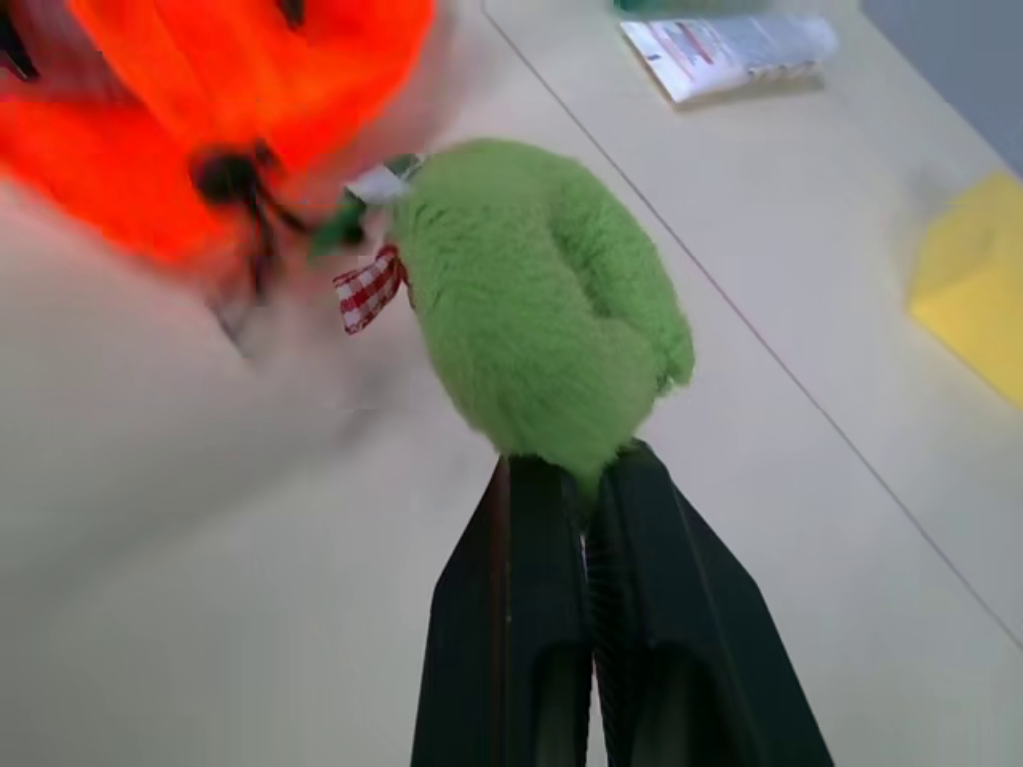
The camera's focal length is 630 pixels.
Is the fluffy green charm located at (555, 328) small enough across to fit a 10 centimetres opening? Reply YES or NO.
YES

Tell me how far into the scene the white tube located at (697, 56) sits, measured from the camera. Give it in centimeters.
35.7

